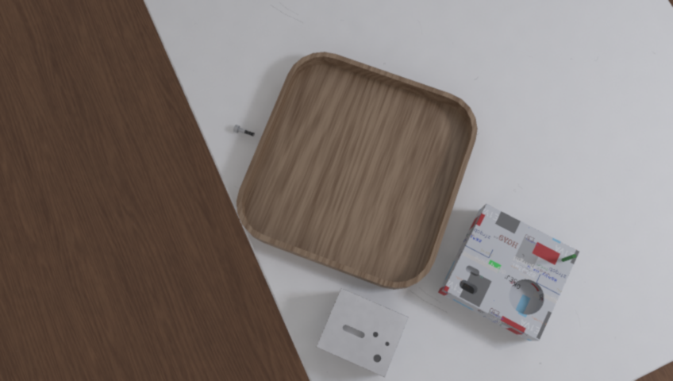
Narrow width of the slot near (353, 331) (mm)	6 mm
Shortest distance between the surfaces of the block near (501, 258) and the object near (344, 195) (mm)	21 mm
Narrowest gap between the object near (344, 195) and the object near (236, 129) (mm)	14 mm
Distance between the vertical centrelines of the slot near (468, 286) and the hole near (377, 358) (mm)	125 mm
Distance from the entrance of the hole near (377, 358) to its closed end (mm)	14 mm
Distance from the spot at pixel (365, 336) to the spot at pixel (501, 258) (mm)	172 mm
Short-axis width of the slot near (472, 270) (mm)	8 mm
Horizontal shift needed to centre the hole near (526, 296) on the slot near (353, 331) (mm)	191 mm
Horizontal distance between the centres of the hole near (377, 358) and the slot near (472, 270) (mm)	140 mm
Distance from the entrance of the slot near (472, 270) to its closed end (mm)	6 mm
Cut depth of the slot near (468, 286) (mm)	18 mm
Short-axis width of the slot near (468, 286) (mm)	10 mm
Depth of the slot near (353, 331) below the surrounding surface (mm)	9 mm
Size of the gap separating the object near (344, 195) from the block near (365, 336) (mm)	21 mm
